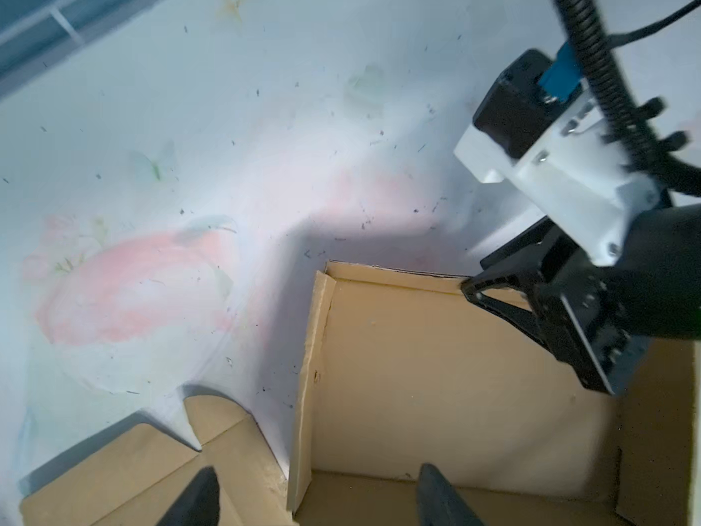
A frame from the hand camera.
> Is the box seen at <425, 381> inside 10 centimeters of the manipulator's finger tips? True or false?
false
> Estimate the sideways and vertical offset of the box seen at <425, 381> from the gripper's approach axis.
9.8 centimeters right / 10.9 centimeters down
